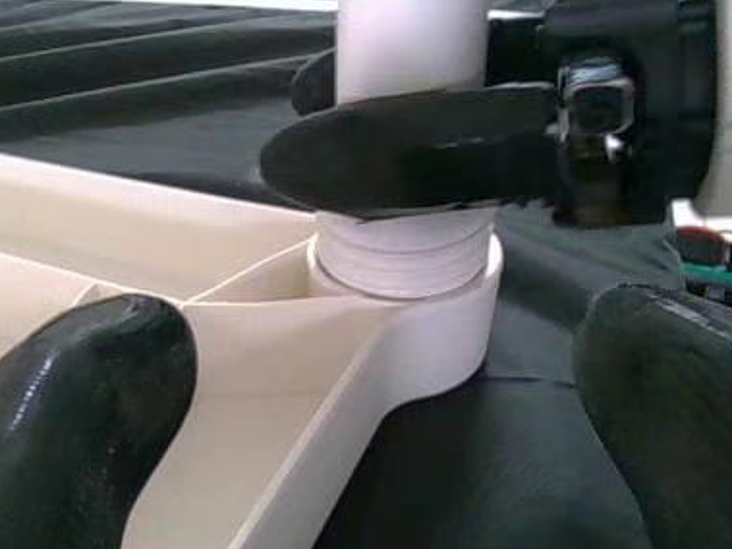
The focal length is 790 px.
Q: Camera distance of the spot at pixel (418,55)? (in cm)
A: 19.9 centimeters
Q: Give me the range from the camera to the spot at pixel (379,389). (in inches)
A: 8.9 inches
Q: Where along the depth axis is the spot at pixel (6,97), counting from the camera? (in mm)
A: 518 millimeters
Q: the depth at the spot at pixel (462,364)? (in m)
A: 0.244 meters
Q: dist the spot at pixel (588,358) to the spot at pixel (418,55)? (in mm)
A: 121 millimeters
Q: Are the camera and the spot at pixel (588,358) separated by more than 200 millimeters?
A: No
